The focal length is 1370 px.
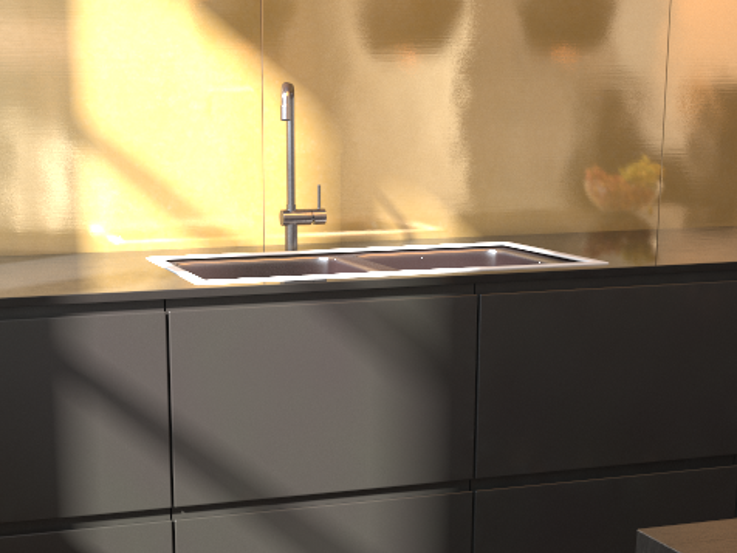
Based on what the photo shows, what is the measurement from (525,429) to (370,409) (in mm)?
345

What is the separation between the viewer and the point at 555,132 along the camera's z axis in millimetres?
3542

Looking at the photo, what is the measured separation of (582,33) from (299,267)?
0.99m

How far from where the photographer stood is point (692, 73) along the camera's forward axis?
3.66 m

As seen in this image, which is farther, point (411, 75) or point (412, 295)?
point (411, 75)

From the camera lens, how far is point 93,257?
305cm

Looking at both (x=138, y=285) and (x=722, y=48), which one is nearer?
(x=138, y=285)

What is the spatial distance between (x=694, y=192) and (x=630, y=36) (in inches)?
17.6

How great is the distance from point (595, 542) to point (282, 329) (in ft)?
2.80

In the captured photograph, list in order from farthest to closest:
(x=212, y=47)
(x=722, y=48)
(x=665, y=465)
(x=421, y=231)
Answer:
1. (x=722, y=48)
2. (x=421, y=231)
3. (x=212, y=47)
4. (x=665, y=465)

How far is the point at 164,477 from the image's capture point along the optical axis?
2554 mm

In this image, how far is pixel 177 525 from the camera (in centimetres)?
257

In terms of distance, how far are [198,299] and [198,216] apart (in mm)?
710

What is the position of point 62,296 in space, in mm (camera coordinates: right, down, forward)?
(-550, 35, 2445)

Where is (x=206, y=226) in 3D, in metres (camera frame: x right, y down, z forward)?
(-0.38, -0.12, 3.25)

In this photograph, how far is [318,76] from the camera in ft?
10.9

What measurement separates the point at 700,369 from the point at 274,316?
3.12ft

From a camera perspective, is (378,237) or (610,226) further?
(610,226)

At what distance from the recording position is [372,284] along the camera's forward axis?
2.66m

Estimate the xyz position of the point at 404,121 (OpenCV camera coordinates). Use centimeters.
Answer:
(8, -37, 340)

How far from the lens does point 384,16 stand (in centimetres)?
335

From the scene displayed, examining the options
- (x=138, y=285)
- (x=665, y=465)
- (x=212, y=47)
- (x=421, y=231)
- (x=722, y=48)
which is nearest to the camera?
(x=138, y=285)

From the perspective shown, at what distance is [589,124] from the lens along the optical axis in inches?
141
